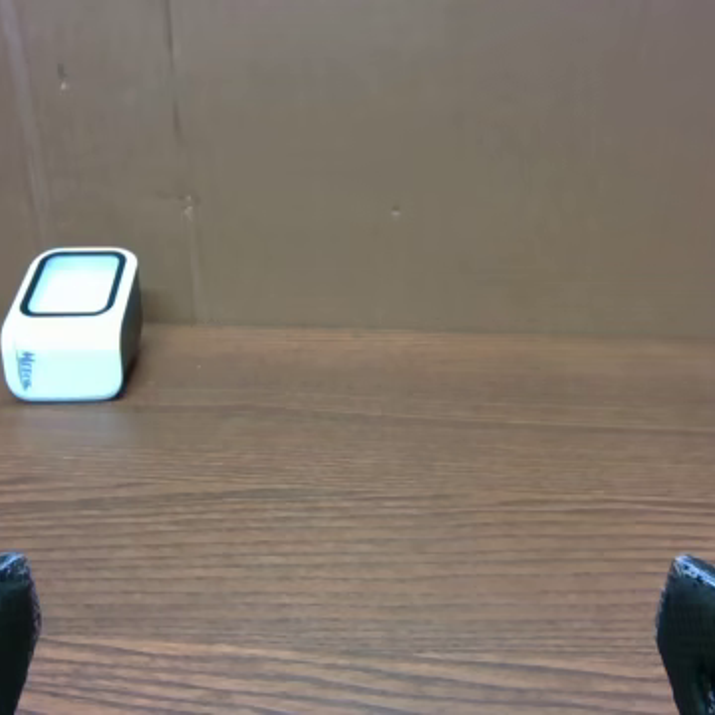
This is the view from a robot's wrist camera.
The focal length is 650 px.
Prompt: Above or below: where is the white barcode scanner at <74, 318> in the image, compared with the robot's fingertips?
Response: Above.

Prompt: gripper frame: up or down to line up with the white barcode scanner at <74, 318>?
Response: Down.

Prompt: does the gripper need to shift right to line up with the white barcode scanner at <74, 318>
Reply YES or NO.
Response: NO.

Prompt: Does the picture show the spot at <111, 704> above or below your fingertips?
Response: Below.

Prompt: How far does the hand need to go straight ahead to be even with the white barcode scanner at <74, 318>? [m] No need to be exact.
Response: 0.38 meters.

